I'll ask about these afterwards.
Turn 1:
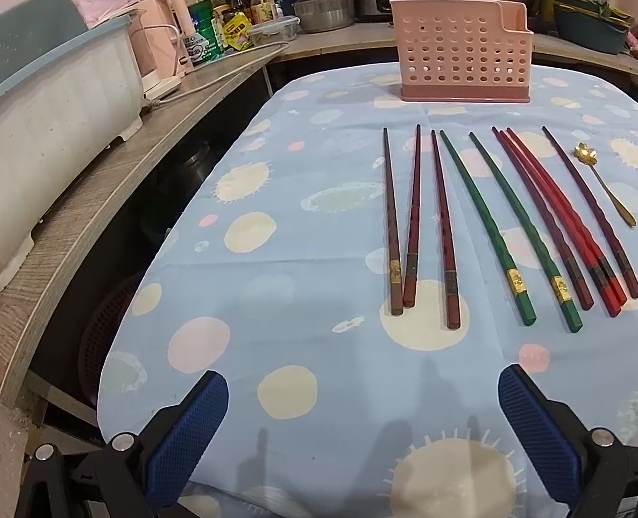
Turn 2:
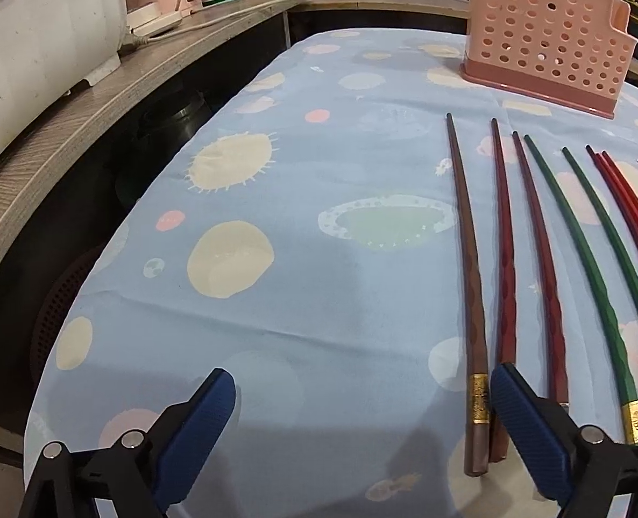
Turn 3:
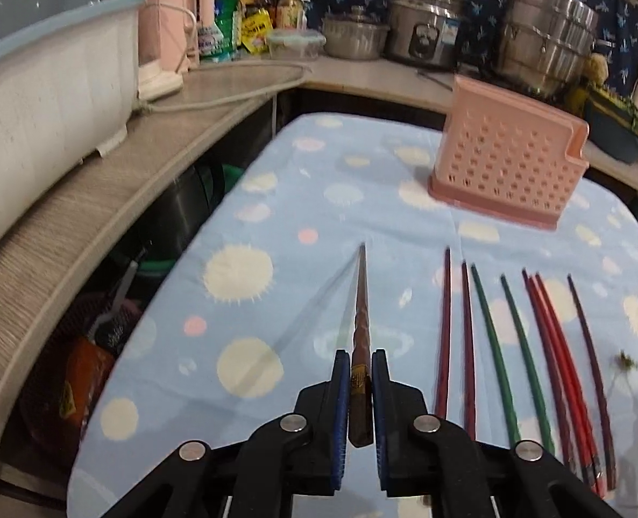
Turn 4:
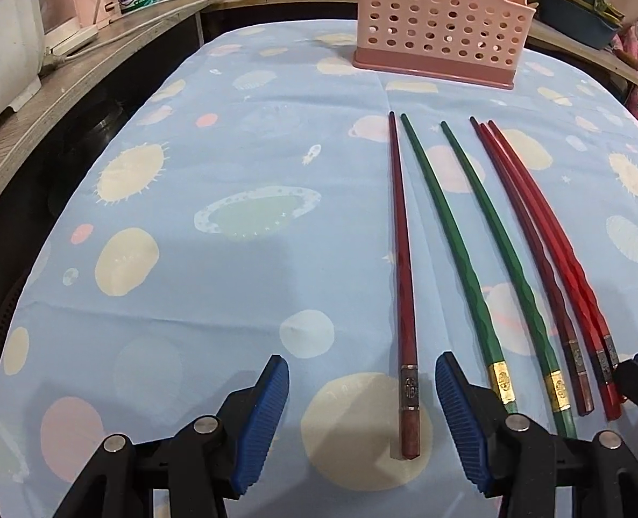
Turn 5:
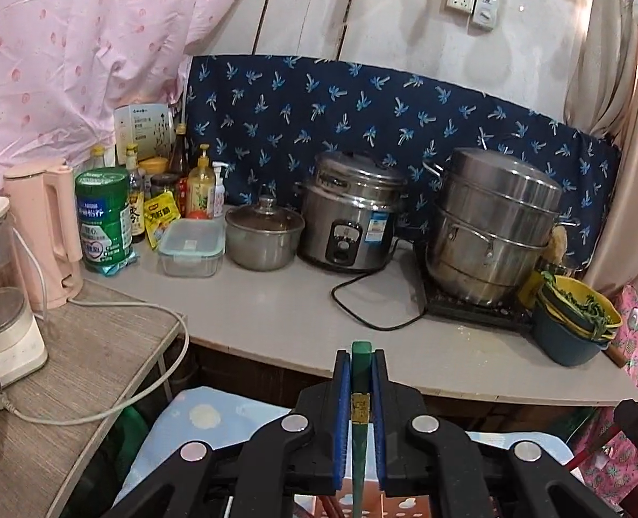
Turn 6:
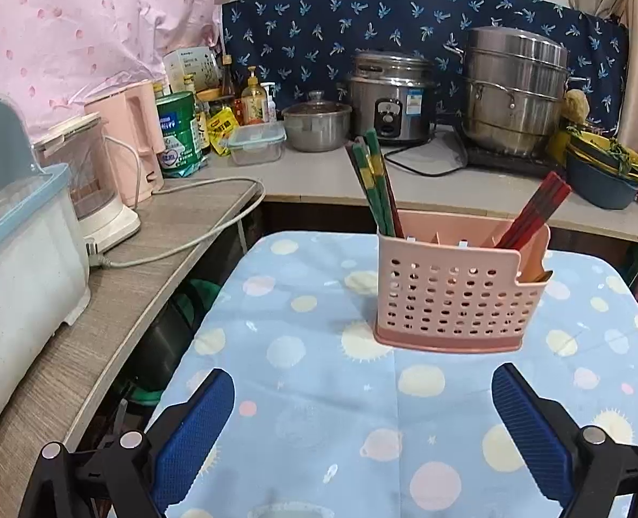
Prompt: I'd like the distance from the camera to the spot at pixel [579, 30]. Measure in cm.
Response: 63.5 cm

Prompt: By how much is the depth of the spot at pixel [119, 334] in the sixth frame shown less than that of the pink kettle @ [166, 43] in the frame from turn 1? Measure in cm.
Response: 25.3 cm

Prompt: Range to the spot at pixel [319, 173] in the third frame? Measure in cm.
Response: 40.6 cm

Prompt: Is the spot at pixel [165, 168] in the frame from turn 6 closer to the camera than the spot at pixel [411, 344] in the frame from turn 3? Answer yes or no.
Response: No

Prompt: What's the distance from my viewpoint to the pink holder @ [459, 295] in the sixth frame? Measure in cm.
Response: 30.7 cm

